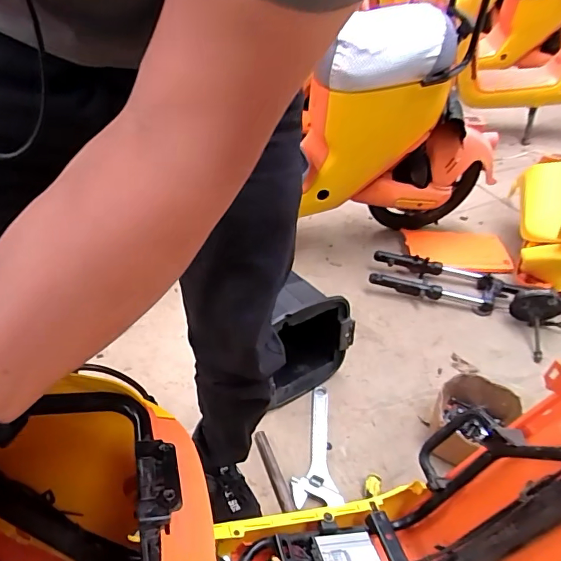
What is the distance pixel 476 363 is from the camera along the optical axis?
1209 mm

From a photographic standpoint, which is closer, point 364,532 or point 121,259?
point 121,259

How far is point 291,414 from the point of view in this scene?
41.38 inches

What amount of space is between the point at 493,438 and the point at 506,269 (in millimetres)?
1072

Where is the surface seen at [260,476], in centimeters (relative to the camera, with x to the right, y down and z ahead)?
(-4.4, 42.3, 89.1)

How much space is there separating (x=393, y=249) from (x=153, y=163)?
1.560 metres

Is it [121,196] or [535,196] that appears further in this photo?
[535,196]

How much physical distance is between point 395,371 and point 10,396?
1.125m

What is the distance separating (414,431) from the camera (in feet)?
3.295

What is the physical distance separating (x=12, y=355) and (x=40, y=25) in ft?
0.937

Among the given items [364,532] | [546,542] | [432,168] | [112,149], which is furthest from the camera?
[432,168]

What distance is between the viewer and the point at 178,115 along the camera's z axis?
0.684 ft

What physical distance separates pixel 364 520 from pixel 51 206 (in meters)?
0.714

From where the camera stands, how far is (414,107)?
4.618 ft

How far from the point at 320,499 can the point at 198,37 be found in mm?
830

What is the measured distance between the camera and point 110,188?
216 mm

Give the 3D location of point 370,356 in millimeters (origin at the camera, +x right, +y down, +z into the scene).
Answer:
(242, 221, 1249)

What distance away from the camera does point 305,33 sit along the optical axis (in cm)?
21.2

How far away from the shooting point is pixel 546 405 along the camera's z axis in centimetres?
69.2

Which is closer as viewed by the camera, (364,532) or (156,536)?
(156,536)

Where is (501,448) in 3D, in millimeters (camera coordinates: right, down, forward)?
(312, 245, 641)

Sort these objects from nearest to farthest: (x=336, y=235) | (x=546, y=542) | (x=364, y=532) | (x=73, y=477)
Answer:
(x=73, y=477)
(x=546, y=542)
(x=364, y=532)
(x=336, y=235)

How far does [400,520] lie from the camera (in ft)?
2.343
